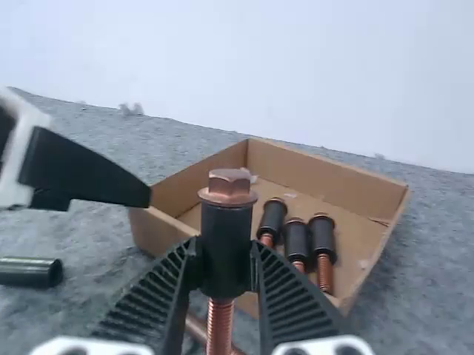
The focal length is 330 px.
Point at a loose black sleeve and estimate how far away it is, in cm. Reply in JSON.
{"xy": [29, 271], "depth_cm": 19.6}
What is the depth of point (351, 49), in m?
0.352
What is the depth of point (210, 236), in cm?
11.8
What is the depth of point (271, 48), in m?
0.382
